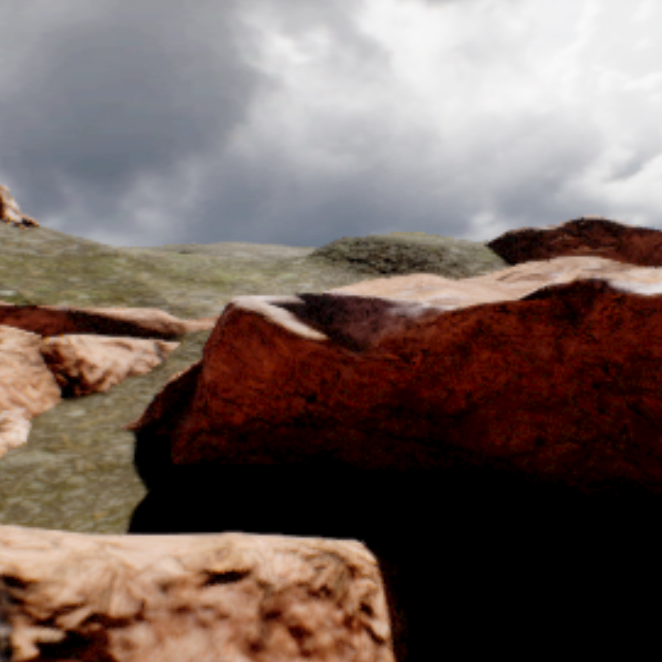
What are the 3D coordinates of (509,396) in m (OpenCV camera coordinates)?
(5.25, 1.88, 22.28)

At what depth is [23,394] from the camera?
3251 centimetres

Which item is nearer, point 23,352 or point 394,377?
point 394,377

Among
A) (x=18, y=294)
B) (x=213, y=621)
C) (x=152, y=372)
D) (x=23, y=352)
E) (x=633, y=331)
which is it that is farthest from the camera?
(x=18, y=294)

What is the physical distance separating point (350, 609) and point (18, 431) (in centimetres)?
1821

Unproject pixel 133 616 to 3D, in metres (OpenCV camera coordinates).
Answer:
(-3.31, 4.90, 14.25)

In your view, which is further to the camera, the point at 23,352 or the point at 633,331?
the point at 23,352

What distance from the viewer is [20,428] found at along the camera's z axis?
30.3 meters

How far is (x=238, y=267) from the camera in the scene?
68.7 metres

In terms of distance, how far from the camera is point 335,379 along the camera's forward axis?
23776 mm

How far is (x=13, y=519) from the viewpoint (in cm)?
2311

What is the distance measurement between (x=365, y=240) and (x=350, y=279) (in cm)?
1039

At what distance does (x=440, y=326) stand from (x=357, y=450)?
5.71 meters

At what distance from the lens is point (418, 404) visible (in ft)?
75.6

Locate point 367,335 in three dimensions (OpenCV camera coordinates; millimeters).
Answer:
(1209, 112, 23347)

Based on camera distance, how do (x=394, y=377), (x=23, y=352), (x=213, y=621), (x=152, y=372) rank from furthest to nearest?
(x=152, y=372)
(x=23, y=352)
(x=394, y=377)
(x=213, y=621)

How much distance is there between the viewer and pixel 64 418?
1250 inches

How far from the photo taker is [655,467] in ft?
70.6

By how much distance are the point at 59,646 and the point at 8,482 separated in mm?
13560

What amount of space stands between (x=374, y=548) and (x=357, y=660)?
10.9 ft

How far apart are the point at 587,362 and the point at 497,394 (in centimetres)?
281

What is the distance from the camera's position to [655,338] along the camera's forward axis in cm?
1941

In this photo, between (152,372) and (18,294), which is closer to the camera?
(152,372)
